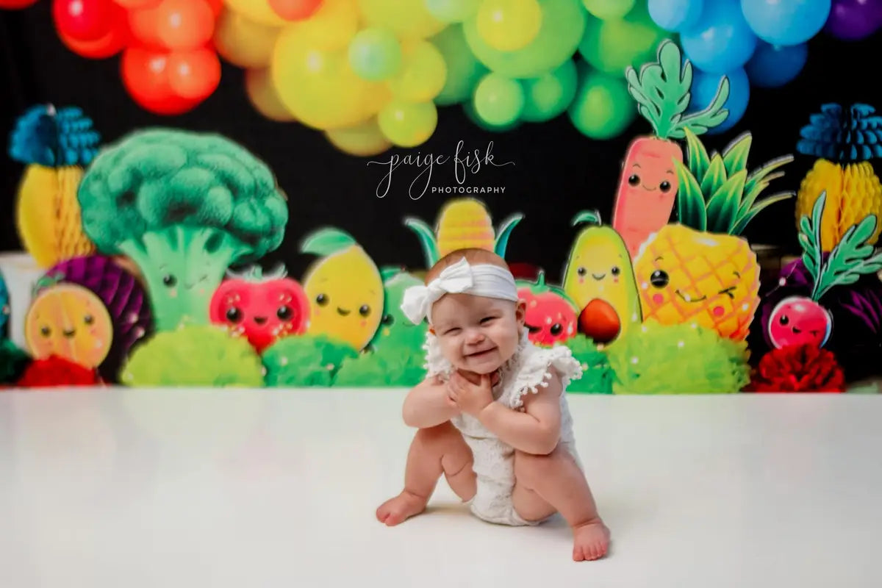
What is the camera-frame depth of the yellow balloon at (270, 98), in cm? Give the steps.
Edges: (251, 69), (279, 121)
True span across the line of sight: about 21.7 cm
Span in pixels = sqrt((279 - 251)^2 + (121 - 69)^2) = 59 px
Focal length: about 870 px
Depth = focal length * true span / span in pixels = 870 * 21.7 / 59 = 320.0 cm
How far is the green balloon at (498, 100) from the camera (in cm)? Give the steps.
Edges: (495, 73), (495, 127)
True span across the line of sight: about 18.9 cm
Span in pixels = 127 - 73 = 54 px
Depth = focal length * true span / span in pixels = 870 * 18.9 / 54 = 304.5 cm
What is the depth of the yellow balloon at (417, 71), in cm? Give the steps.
Edges: (417, 41), (417, 102)
True span across the line of sight: about 21.6 cm
Span in pixels = 102 - 41 = 61 px
Depth = focal length * true span / span in pixels = 870 * 21.6 / 61 = 308.1 cm
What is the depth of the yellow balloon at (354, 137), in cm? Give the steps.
Edges: (325, 131), (391, 146)
True span across the line of sight: about 24.6 cm
Span in pixels = sqrt((391 - 325)^2 + (146 - 131)^2) = 68 px
Depth = focal length * true span / span in pixels = 870 * 24.6 / 68 = 314.7 cm
